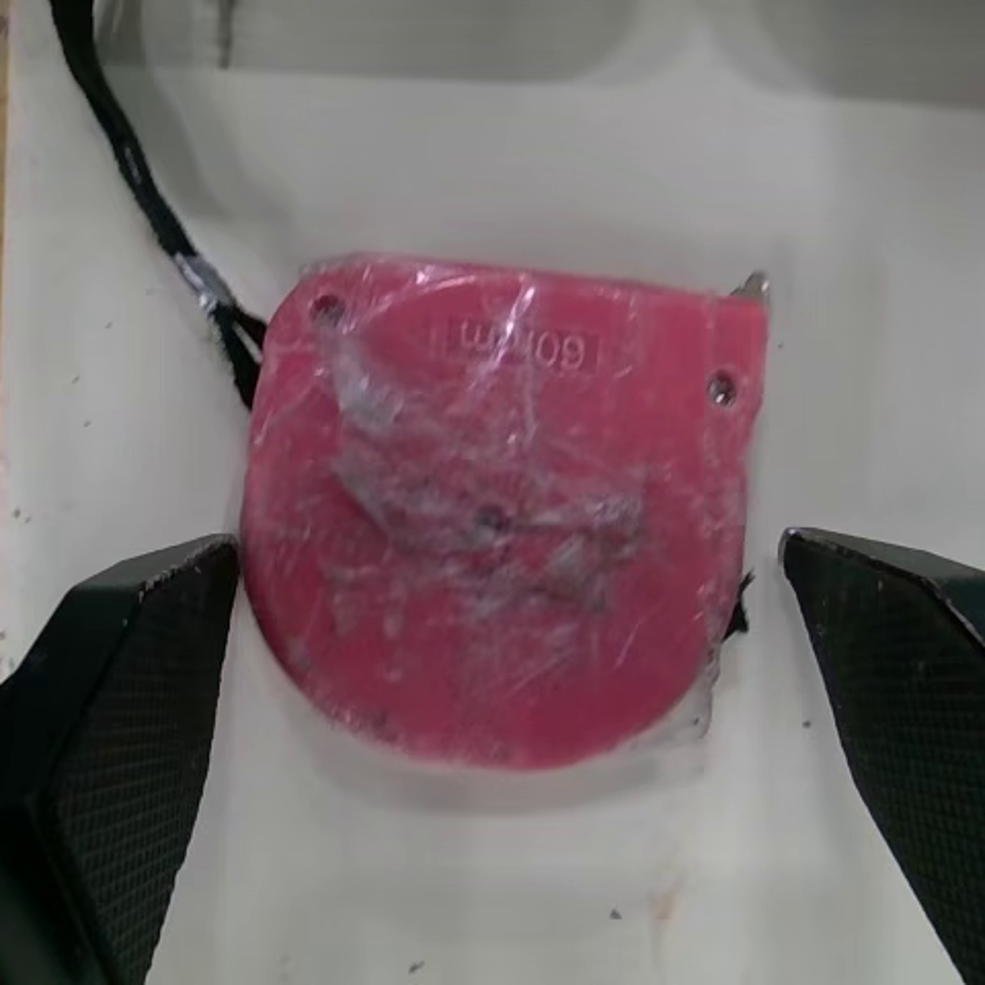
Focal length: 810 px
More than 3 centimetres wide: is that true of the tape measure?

yep

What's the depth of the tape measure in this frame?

Around 8.7 centimetres.

